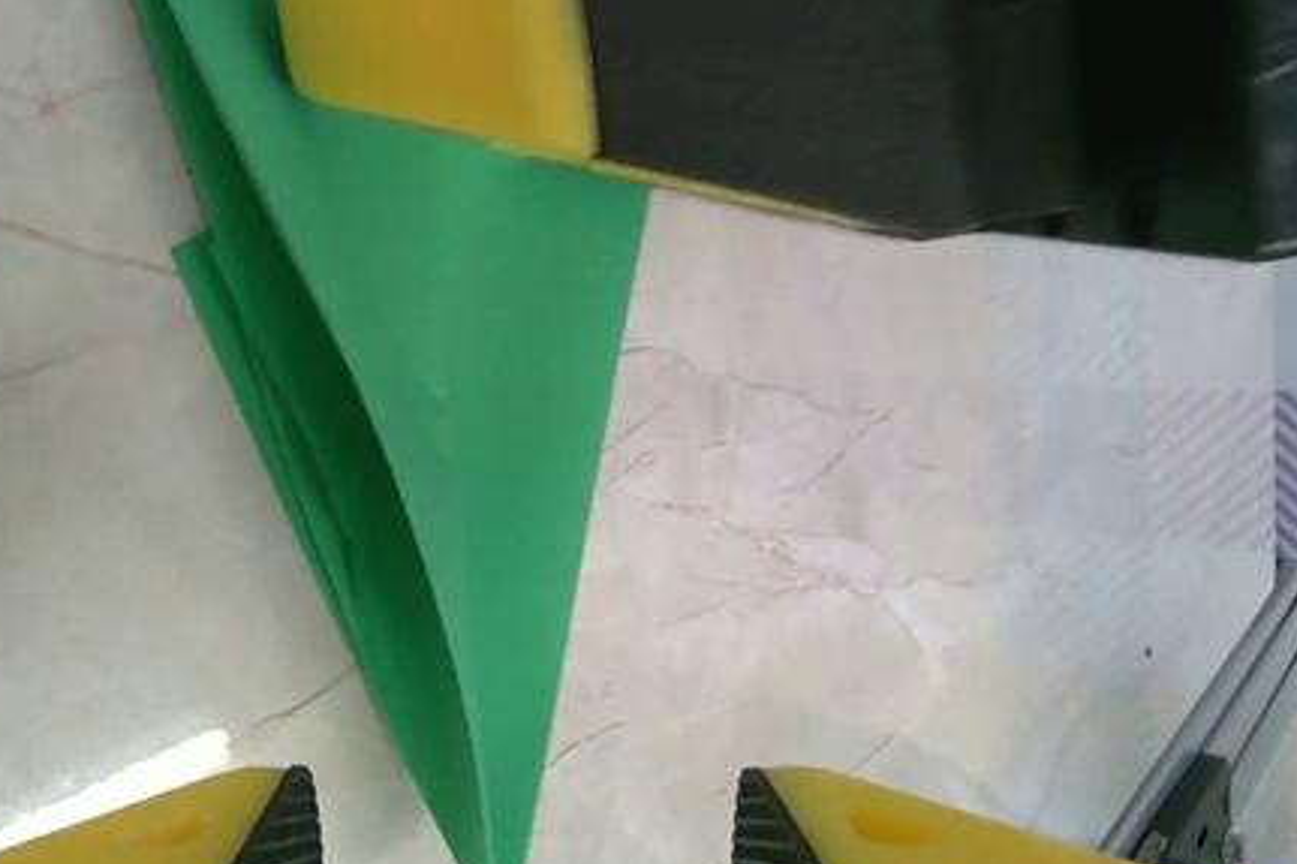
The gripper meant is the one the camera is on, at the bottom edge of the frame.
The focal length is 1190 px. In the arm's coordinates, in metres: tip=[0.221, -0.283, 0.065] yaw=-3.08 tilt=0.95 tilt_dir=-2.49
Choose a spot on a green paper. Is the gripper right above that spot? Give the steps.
Green paper: at (407, 293)
Spot straight below the gripper: (173, 719)
Offset right in the image: about 0.030 m
Offset up in the image: about 0.046 m
Image right, in the arm's axes = (cos(yaw), sin(yaw)) = (cos(-3.08), sin(-3.08)) = (-0.998, -0.062)
Image up, in the arm's axes = (-sin(yaw), cos(yaw)) = (0.062, -0.998)
Move = offset right * image right + offset up * image up = 0.030 * (-0.998, -0.062) + 0.046 * (0.062, -0.998) = (-0.027, -0.048) m
New position = tip + move = (0.221, -0.283) + (-0.027, -0.048) = (0.194, -0.331) m
Distance to move = sqrt((-0.027)^2 + (-0.048)^2) = 0.055 m
Lined up (within 0.02 m)? 0.055 >= 0.02, so no
